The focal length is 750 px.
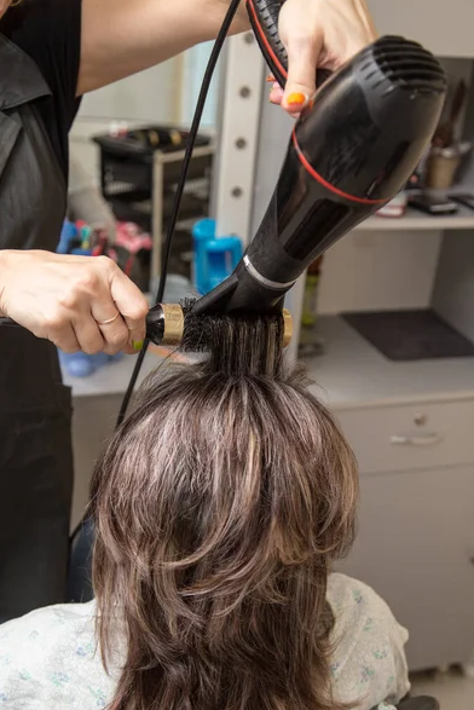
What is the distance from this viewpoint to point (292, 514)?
0.70 metres

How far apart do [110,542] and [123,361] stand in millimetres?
756

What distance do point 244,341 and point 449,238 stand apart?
1.27 meters

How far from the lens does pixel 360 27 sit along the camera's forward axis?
661 mm

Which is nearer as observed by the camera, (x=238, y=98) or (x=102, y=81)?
(x=102, y=81)

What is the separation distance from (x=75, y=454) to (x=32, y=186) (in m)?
0.66

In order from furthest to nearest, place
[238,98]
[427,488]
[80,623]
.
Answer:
[427,488]
[238,98]
[80,623]

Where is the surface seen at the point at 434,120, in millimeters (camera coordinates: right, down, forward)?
(144, -171, 546)

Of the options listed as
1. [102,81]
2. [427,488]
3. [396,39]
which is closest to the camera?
[396,39]

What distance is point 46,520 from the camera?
1.09 m

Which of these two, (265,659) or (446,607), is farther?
(446,607)

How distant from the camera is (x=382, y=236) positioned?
1.84 meters

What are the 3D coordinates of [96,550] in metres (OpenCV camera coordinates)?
(-0.15, 0.20, 0.78)

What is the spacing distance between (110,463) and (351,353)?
100cm

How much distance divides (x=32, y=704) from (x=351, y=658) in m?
0.37

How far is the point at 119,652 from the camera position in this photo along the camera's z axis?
2.61 feet

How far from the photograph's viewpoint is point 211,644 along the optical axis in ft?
2.45

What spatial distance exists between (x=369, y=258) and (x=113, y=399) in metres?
0.81

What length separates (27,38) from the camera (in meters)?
0.94

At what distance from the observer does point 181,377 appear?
0.77 meters

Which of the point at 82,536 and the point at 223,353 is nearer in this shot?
the point at 223,353

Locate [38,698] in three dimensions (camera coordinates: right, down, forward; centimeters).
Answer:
(-21, 37, 81)

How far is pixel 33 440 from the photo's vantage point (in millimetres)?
1049
